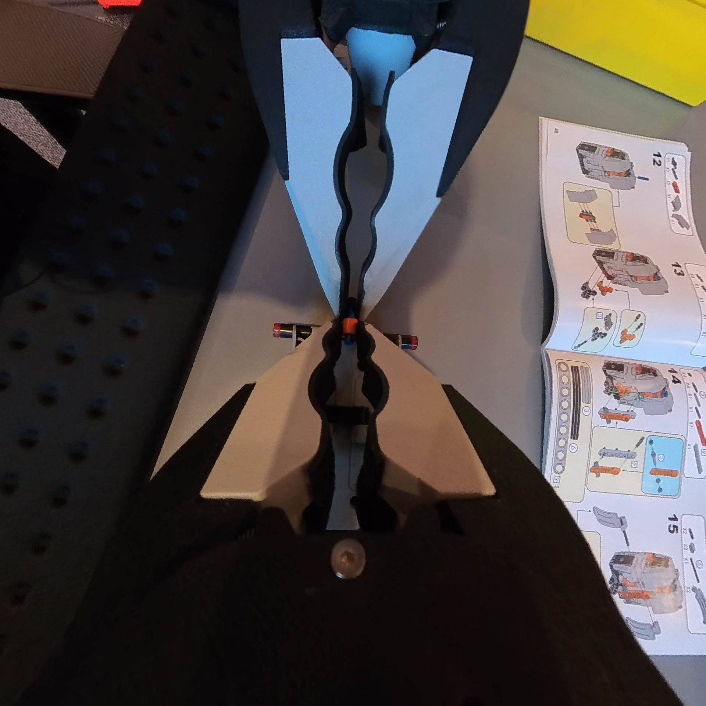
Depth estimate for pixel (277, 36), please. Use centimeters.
about 9.7 cm
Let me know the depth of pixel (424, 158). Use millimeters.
about 109 mm
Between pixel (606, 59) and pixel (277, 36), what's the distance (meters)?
about 0.293 m
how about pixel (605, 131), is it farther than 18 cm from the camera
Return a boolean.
true
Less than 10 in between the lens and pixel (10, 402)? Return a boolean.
true
